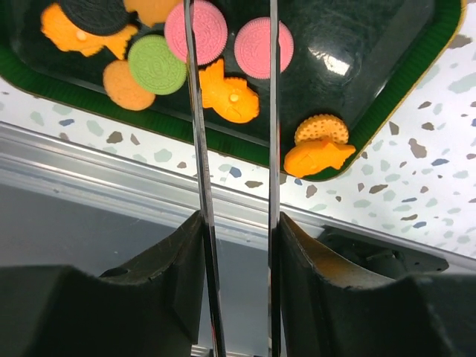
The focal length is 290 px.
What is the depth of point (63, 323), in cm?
3.1
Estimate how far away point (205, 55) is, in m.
0.219
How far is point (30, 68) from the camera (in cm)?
24.1
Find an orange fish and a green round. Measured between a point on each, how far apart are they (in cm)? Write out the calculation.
Orange fish: pixel (228, 96), depth: about 23.7 cm
Green round: pixel (159, 72), depth: about 22.7 cm
Offset across the image: about 5.6 cm
Depth offset = 23.7 - 22.7 = 1.0 cm
Distance = sqrt(offset across the image^2 + depth offset^2) = sqrt(5.6^2 + 1.0^2) = 5.7 cm
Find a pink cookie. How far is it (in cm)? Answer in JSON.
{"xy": [210, 30], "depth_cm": 20.5}
